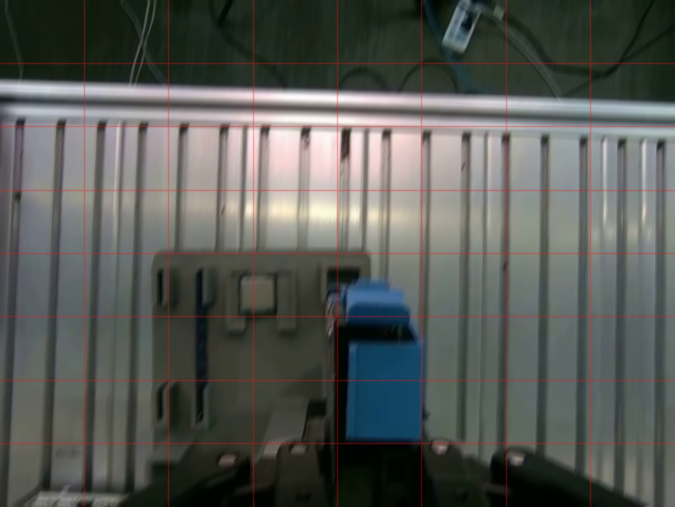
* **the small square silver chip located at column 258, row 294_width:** 3.1 cm.
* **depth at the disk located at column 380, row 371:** 11.2 cm.
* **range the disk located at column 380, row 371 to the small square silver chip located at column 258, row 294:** 28.9 cm.
